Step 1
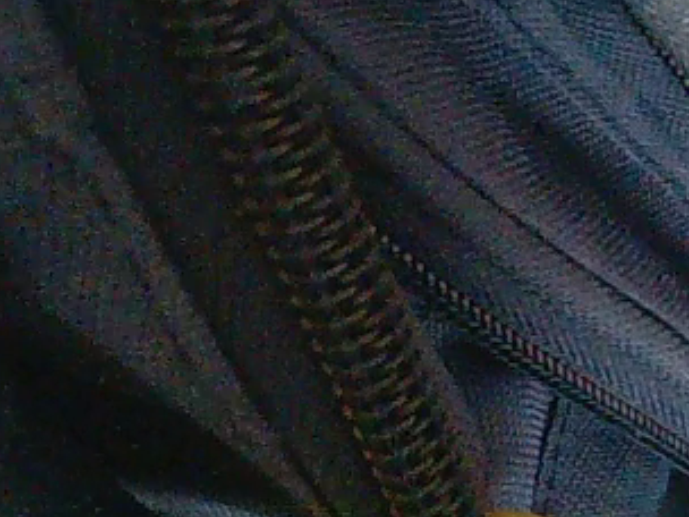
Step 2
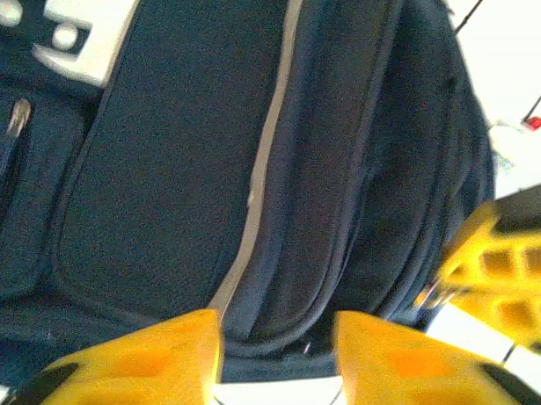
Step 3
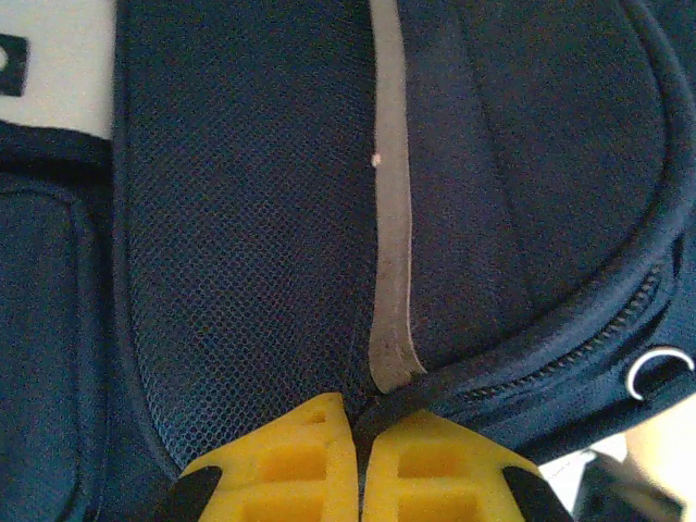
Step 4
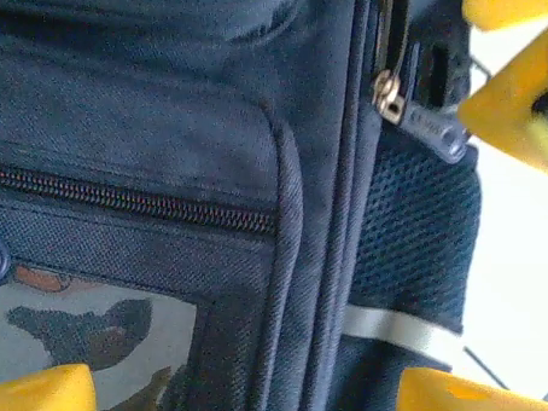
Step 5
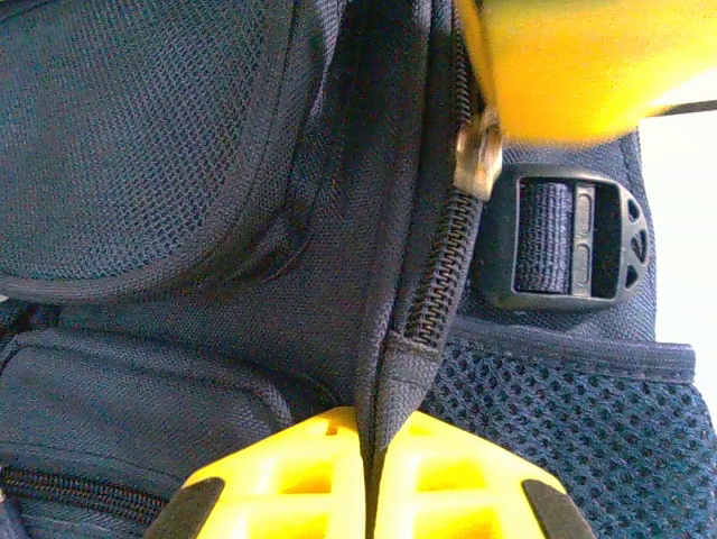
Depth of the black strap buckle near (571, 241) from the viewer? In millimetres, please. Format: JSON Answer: {"answer_mm": 92}
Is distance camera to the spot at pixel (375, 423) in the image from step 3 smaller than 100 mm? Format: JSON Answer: {"answer": true}
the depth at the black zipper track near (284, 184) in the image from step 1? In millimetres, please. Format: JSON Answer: {"answer_mm": 66}
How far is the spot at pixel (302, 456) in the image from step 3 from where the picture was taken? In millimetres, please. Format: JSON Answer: {"answer_mm": 71}
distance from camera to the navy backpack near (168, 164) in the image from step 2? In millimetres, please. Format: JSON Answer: {"answer_mm": 222}
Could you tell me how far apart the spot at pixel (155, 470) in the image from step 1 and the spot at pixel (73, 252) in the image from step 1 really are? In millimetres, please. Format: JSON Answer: {"answer_mm": 25}
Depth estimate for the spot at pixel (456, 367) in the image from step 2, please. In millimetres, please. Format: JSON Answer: {"answer_mm": 64}
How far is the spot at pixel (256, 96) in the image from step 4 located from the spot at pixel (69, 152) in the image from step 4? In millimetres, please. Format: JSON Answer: {"answer_mm": 59}
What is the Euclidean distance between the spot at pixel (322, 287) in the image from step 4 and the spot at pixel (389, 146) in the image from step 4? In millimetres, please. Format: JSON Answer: {"answer_mm": 62}
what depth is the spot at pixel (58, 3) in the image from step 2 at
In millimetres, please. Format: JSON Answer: {"answer_mm": 288}
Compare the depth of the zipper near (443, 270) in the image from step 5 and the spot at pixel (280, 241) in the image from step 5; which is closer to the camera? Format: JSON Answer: {"answer": "zipper near (443, 270) in the image from step 5"}
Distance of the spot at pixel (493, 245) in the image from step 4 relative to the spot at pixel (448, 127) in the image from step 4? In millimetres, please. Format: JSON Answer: {"answer_mm": 74}
